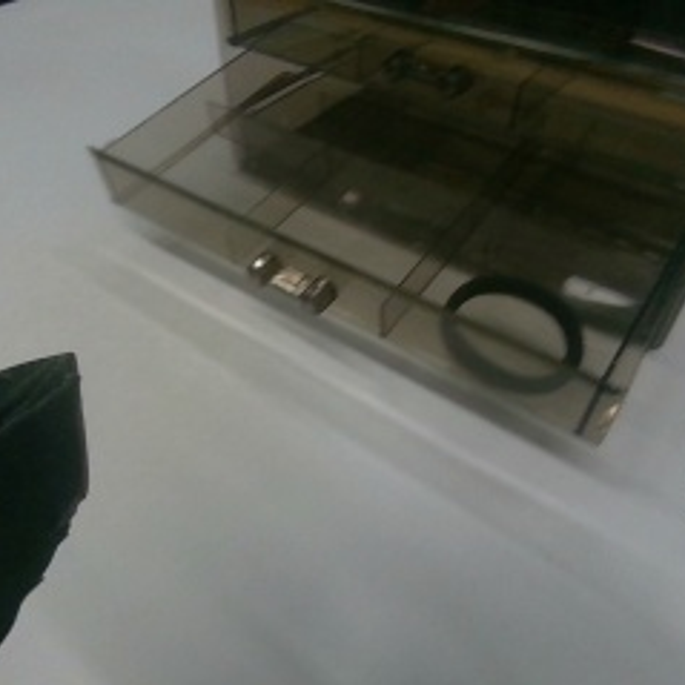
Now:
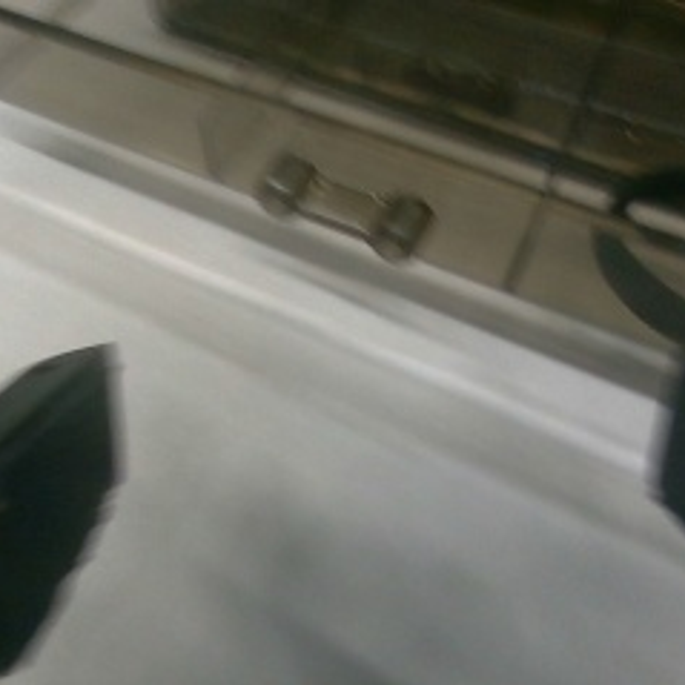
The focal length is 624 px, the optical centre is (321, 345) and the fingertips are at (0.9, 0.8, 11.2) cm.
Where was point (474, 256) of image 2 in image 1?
[362, 316]
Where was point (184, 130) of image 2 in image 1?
[219, 236]
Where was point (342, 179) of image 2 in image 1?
[293, 268]
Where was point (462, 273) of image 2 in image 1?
[358, 326]
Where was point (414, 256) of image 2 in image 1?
[326, 313]
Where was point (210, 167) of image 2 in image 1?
[231, 257]
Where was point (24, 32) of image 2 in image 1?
[142, 179]
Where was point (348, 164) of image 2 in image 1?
[297, 262]
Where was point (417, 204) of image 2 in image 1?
[327, 284]
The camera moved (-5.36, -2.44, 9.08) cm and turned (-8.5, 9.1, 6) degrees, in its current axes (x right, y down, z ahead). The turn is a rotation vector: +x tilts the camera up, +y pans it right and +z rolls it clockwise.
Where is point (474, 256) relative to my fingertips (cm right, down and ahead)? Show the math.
Match in image 1: (362, 316)
Lens distortion: small
Corrected for the turn = (362, 316) rotated by (8.5, -9.1, -6) degrees = (254, 223)
Disparity in x = 254 - 474 = -220 px
Pixels from centre = 254 - 321 = -67 px
Depth = (focal length × move right - pixels from centre × move ahead) / disparity = (624 × (-5.36) - (-67) × 9.08) / (-220) = (-3344.64 - (-608.36)) / (-220) = -2736.28 / (-220) = 12.4 cm
Right of the camera = (x - centre x) × depth / focal length = (474 - 321) × 12.4 / 624 = 3.0 cm
Down from the camera = (y - centre y) × depth / focal length = (256 - 345) × 12.4 / 624 = -1.8 cm
From the fingertips = (right, down, depth) - fingertips = (3.0, -1.8, 12.4) - (0.9, 0.8, 11.2) = (2.1, -2.6, 1.2) cm
Would closing now pinch that exact spot? no
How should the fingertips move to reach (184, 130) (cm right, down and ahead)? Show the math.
Match in image 1: (219, 236)
Lens distortion: small
Corrected for the turn = (219, 236) rotated by (8.5, -9.1, -6) degrees = (91, 148)
Disparity in x = 91 - 184 = -93 px
Pixels from centre = 91 - 321 = -230 px
Depth = (focal length × move right - pixels from centre × move ahead) / disparity = (624 × (-5.36) - (-230) × 9.08) / (-93) = (-3344.64 - (-2088.4)) / (-93) = -1256.24 / (-93) = 13.5 cm
Right of the camera = (x - centre x) × depth / focal length = (184 - 321) × 13.5 / 624 = -3.0 cm
Down from the camera = (y - centre y) × depth / focal length = (130 - 345) × 13.5 / 624 = -4.7 cm
From the fingertips = (right, down, depth) - fingertips = (-3.0, -4.7, 13.5) - (0.9, 0.8, 11.2) = (-3.9, -5.5, 2.3) cm
Would closing now pinch that exact spot? no
